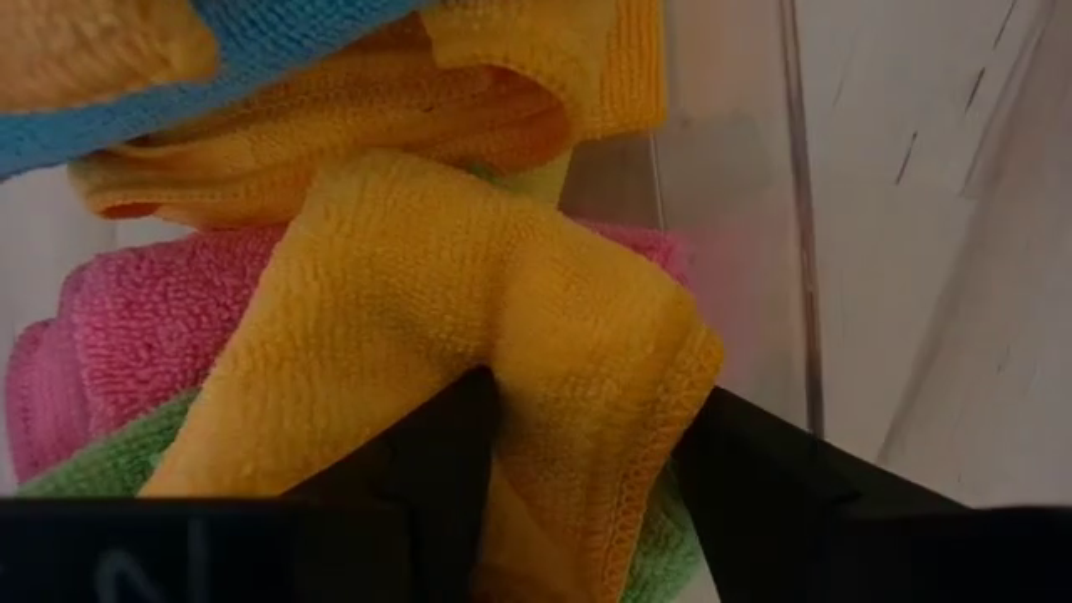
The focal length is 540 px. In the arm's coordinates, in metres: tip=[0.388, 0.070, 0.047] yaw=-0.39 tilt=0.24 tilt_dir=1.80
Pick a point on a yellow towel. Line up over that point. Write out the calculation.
Yellow towel: at (578, 421)
Where the gripper would land: (590, 401)
Gap right in the picture ≈ -0.001 m
Gap up in the picture ≈ 0.005 m, after correcting for the viewing angle (in raw pixels, the point is below the landing spot)
Picture right, in the arm's axes = (cos(yaw), sin(yaw)) = (cos(-0.39), sin(-0.39)) = (0.925, -0.380)
Picture up, in the arm's axes = (-sin(yaw), cos(yaw)) = (0.380, 0.925)
Move = gap right × picture right + gap up × picture up = -0.001 × (0.925, -0.380) + 0.005 × (0.380, 0.925) = (0.001, 0.005) m
New position = tip + move = (0.388, 0.070) + (0.001, 0.005) = (0.389, 0.075) m
Length of the move = √(0.001² + 0.005²) = 0.005 m
Lined up before the move (within 0.02 m)? 0.005 < 0.02, so yes
